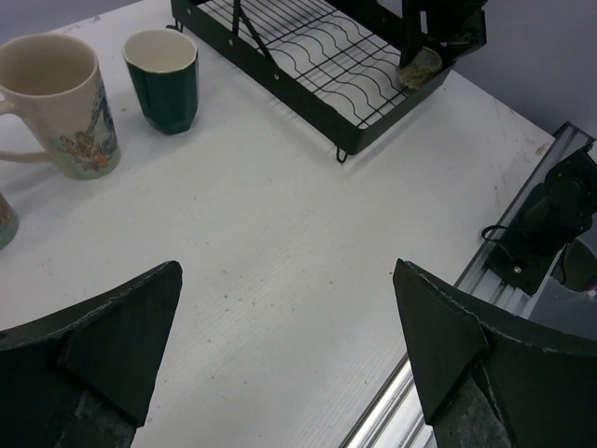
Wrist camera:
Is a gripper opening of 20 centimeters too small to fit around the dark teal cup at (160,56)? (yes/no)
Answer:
No.
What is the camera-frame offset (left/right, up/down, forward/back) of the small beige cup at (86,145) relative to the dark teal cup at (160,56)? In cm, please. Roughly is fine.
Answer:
6 centimeters to the left, 12 centimeters down, 5 centimeters back.
